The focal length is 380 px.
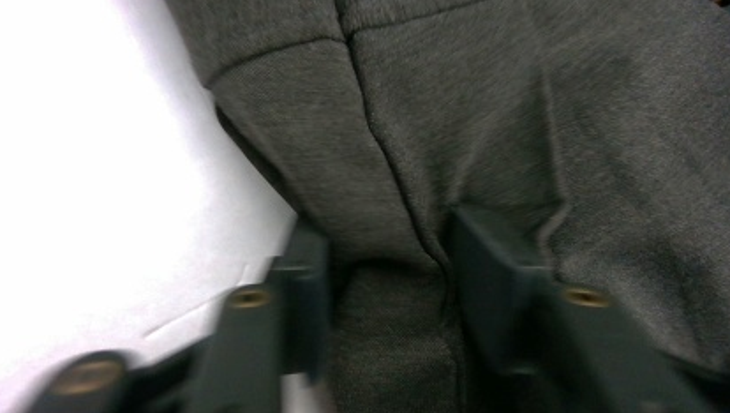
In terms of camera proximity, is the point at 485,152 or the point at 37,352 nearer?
the point at 37,352

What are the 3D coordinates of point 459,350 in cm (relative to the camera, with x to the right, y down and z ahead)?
(2.3, 3.5, 9.4)

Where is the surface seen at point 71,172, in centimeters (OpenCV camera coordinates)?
(-7.4, -0.9, 9.5)

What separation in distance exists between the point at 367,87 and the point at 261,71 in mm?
26

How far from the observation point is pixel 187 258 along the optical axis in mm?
103

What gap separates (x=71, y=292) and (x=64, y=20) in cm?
7.3

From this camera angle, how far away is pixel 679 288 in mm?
146

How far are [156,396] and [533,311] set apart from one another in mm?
67

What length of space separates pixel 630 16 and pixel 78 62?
0.19 metres

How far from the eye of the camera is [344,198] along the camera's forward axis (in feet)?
0.30

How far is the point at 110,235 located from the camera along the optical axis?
9.6 cm

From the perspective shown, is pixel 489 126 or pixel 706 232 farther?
pixel 706 232

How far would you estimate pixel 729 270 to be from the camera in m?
0.15

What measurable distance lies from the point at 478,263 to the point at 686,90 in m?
0.14

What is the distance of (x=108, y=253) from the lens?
0.311 ft

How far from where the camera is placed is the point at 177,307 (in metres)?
0.10

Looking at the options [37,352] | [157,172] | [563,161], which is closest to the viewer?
[37,352]

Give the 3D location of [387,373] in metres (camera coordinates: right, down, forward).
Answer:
(0.005, 0.040, 0.092)

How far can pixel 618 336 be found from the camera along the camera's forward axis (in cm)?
5.8

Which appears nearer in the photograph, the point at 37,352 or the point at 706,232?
the point at 37,352

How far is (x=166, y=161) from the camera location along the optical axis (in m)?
0.11

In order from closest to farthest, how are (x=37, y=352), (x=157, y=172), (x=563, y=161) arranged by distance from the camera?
(x=37, y=352) < (x=157, y=172) < (x=563, y=161)
